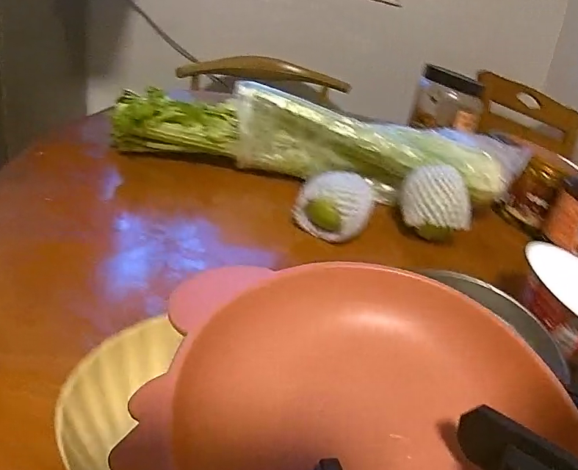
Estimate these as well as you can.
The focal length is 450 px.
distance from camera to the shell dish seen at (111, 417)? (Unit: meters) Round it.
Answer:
0.17 m
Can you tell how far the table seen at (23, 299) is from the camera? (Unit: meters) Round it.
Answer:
0.24 m
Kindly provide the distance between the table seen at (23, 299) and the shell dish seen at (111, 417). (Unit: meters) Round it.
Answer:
0.12 m
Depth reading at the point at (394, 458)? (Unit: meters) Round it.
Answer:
0.13 m
